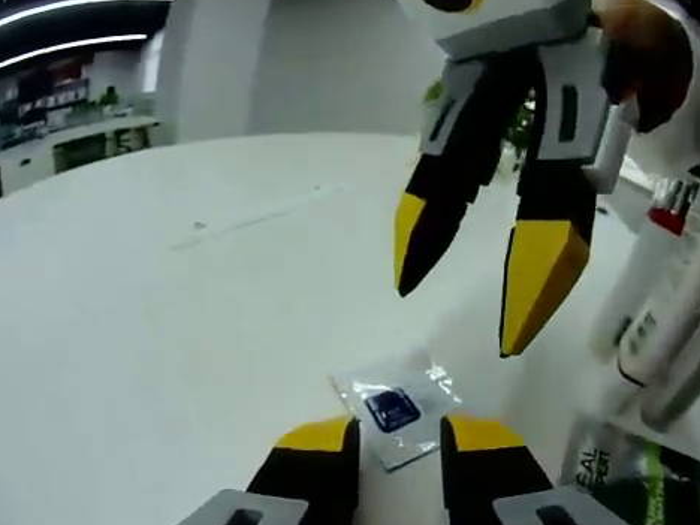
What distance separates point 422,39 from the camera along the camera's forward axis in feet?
6.79

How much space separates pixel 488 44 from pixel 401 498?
209 mm

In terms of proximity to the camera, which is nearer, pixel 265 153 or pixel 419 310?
pixel 419 310

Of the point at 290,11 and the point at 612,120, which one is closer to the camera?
the point at 612,120

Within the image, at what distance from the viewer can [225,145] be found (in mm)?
742

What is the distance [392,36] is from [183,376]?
9.420 feet

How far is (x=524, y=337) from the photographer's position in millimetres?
94

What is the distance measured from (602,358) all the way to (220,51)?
9.156ft

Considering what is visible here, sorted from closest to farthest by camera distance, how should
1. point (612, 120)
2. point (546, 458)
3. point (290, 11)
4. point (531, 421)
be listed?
point (612, 120) → point (546, 458) → point (531, 421) → point (290, 11)

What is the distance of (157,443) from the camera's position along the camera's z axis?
111 millimetres

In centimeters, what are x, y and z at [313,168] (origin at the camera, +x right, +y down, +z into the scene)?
(-7.3, -17.9, 58.8)

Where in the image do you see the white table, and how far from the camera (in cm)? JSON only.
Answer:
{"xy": [126, 314], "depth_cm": 18.1}

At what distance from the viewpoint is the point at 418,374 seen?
174 mm

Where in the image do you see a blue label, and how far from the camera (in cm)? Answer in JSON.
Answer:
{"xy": [392, 412], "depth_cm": 14.9}

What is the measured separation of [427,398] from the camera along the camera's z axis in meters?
0.16

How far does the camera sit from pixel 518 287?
0.312ft

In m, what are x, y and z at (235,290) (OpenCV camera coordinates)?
(-0.085, 0.020, 0.225)

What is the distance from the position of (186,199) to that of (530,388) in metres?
0.42

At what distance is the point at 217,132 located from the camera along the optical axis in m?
2.33
